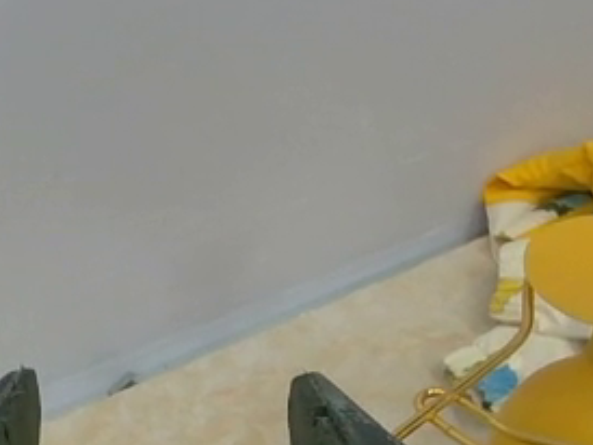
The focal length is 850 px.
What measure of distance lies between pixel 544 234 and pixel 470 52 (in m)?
0.328

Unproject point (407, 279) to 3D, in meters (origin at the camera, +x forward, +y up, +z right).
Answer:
(0.731, -0.049, 0.091)

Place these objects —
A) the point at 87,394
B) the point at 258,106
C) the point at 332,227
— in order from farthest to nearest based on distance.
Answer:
the point at 332,227
the point at 87,394
the point at 258,106

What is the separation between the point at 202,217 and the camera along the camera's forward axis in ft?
2.088

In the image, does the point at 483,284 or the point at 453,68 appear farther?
the point at 483,284

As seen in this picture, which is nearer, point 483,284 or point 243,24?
point 243,24

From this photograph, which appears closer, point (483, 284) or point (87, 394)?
point (87, 394)

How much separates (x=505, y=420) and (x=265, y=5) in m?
0.300

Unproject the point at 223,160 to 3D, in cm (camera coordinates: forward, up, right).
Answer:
(61.8, 4.4, -5.4)

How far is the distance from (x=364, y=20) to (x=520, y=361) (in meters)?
0.264

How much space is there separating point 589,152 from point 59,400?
458 millimetres

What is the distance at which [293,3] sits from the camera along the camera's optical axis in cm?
57.5

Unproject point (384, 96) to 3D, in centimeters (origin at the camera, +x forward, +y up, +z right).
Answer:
(66.1, 9.4, 6.3)

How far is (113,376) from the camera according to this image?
0.663 metres

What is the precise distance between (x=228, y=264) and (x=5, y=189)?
203mm

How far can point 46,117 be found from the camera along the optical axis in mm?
526

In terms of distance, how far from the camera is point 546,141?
787 millimetres

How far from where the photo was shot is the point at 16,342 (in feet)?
2.003

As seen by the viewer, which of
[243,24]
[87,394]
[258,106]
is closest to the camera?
[243,24]

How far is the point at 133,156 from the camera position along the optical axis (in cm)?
57.6

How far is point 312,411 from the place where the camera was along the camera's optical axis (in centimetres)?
12.8

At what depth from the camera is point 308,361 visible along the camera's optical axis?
2.185 feet

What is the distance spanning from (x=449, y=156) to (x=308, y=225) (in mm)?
133
